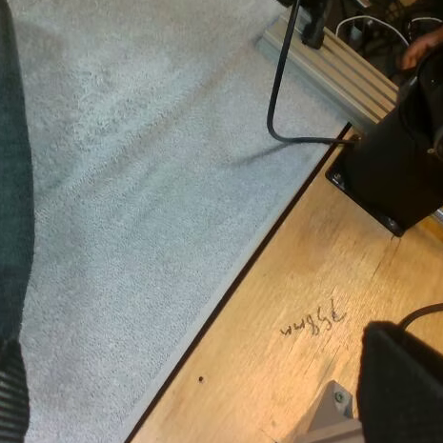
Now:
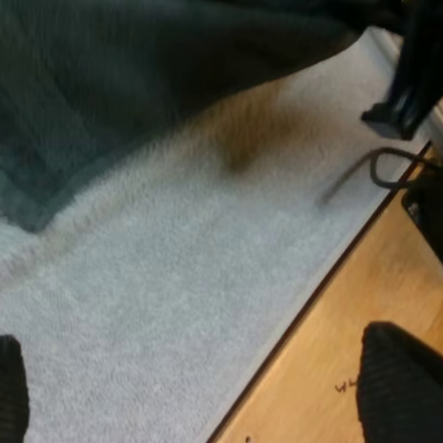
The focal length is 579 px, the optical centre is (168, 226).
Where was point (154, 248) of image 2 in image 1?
[95, 241]
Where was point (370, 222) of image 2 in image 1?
[296, 196]
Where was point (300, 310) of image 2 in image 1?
[237, 273]
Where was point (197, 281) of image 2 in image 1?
[137, 262]
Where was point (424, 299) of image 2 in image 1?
[362, 251]
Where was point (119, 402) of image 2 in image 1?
[78, 359]
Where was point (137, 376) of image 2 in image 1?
[92, 339]
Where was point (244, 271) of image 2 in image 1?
[179, 249]
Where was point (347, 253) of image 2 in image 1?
[276, 223]
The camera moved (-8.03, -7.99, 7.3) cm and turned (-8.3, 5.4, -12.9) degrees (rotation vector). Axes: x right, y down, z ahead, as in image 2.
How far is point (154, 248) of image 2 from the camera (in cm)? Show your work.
In image 1: (95, 241)
Lens distortion: small
Corrected for the turn = (95, 241) rotated by (8.3, -5.4, 12.9) degrees = (46, 134)
Disparity in y = 134 - 248 = -114 px
Pixels from centre = 134 - 226 = -92 px
Depth = (focal length * move down - pixels from centre * move ahead) / disparity = (579 * (-7.99) - (-92) * 7.3) / (-114) = (-4626.21 - (-671.6)) / (-114) = -3954.61 / (-114) = 34.7 cm
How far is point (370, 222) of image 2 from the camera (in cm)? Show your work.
In image 1: (296, 196)
Lens distortion: small
Corrected for the turn = (296, 196) rotated by (8.3, -5.4, 12.9) degrees = (254, 136)
Disparity in x = 254 - 370 = -116 px
Pixels from centre = 254 - 168 = 86 px
Depth = (focal length * move right - pixels from centre * move ahead) / disparity = (579 * (-8.03) - 86 * 7.3) / (-116) = (-4649.37 - 627.8) / (-116) = -5277.17 / (-116) = 45.5 cm
